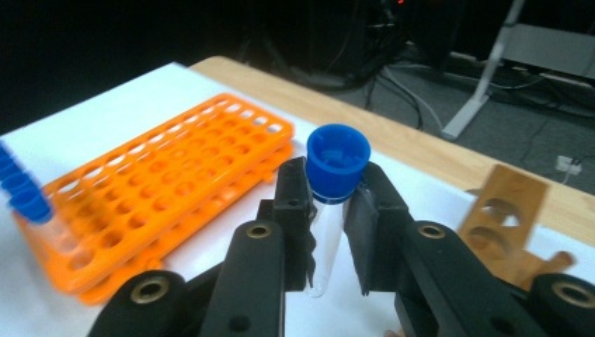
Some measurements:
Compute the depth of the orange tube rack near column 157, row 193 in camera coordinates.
26.6 cm
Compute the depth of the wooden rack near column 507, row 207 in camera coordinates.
19.5 cm
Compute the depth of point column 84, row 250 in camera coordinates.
22.3 cm
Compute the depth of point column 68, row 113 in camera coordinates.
45.8 cm
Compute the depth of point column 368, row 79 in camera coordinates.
176.7 cm
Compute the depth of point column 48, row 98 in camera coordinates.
90.2 cm
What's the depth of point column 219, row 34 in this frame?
144.0 cm
